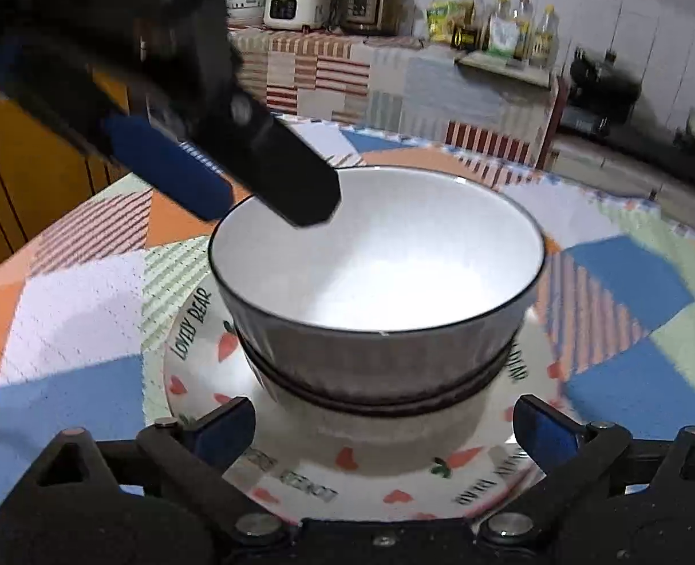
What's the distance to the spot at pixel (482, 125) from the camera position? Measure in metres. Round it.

1.14 m

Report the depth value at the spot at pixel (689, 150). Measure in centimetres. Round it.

101 cm

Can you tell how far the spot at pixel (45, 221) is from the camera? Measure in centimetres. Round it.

51 cm

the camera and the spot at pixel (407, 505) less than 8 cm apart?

nope

